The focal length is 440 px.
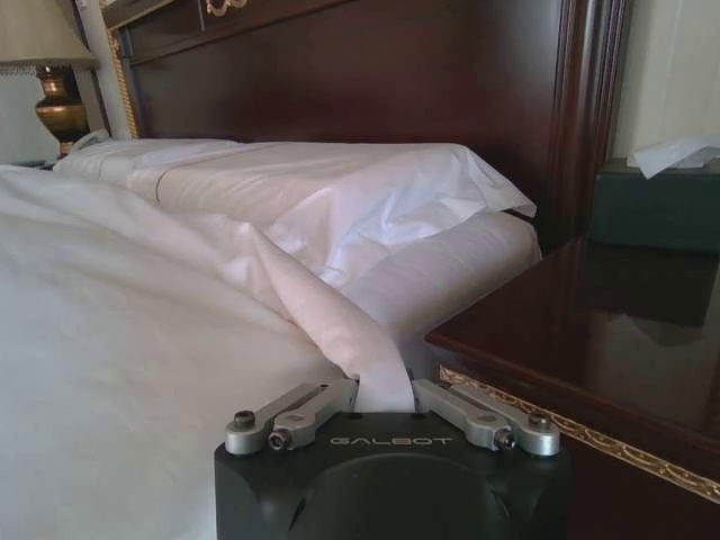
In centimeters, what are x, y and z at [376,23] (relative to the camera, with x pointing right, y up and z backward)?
(4.3, 50.6, -88.3)

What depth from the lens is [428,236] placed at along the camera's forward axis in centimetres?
65.6

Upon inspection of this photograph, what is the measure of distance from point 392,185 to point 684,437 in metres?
0.43

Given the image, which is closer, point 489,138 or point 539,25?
point 539,25

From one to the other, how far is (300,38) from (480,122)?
0.51 m

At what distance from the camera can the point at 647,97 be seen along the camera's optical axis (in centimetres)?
70.8

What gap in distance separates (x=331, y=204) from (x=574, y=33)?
1.481 ft

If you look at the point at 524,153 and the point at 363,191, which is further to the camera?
the point at 524,153

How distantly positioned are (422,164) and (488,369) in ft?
1.14

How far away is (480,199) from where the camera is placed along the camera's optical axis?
703 millimetres

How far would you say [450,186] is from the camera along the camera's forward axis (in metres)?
0.69

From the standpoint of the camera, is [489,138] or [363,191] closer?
[363,191]

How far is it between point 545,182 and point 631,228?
0.18 m

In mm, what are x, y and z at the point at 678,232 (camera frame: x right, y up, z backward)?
(442, 57, -597)

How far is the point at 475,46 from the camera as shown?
0.76 meters

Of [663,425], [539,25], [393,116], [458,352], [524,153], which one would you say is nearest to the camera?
[663,425]

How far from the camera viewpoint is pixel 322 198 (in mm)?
578

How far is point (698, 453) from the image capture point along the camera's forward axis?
329 millimetres

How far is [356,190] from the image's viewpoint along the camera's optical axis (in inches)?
23.20

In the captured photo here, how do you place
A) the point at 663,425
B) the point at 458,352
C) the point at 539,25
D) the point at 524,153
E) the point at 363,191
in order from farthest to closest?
the point at 524,153 > the point at 539,25 > the point at 363,191 > the point at 458,352 > the point at 663,425

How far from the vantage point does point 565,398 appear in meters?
0.39

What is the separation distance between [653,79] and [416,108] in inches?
15.61

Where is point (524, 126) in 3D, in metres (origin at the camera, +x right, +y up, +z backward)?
(0.289, 0.252, -0.748)
